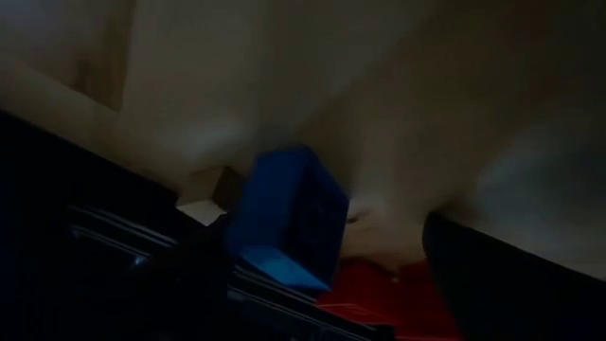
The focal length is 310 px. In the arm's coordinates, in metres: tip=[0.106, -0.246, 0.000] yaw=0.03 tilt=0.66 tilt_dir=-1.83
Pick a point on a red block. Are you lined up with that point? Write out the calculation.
Red block: at (379, 296)
Where the gripper would land if lowered straight down: (337, 204)
Offset right in the image ≈ 0.025 m
Offset up in the image ≈ -0.041 m
Image right, in the arm's axes = (cos(yaw), sin(yaw)) = (cos(0.03), sin(0.03)) = (1.000, 0.030)
Image up, in the arm's axes = (-sin(yaw), cos(yaw)) = (-0.030, 1.000)
Move = offset right · image right + offset up · image up = 0.025 · (1.000, 0.030) + (-0.041) · (-0.030, 1.000) = (0.026, -0.040) m
New position = tip + move = (0.106, -0.246) + (0.026, -0.040) = (0.132, -0.286) m
Distance to move = √(0.026² + (-0.040)²) = 0.048 m
Lined up (within 0.02 m)? 0.048 ≥ 0.02, so no
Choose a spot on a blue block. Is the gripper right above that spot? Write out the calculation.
Blue block: at (288, 220)
Where the gripper would land if lowered straight down: (337, 204)
Offset right in the image ≈ -0.011 m
Offset up in the image ≈ 0.030 m (as if seen from straight overhead; perspective puts the point's pixel below the landing spot)
Image right, in the arm's axes = (cos(yaw), sin(yaw)) = (cos(0.03), sin(0.03)) = (1.000, 0.030)
Image up, in the arm's axes = (-sin(yaw), cos(yaw)) = (-0.030, 1.000)
Move = offset right · image right + offset up · image up = -0.011 · (1.000, 0.030) + 0.030 · (-0.030, 1.000) = (-0.012, 0.030) m
New position = tip + move = (0.106, -0.246) + (-0.012, 0.030) = (0.094, -0.216) m
Distance to move = √((-0.012)² + 0.030²) = 0.032 m
Lined up (within 0.02 m)? 0.032 ≥ 0.02, so no
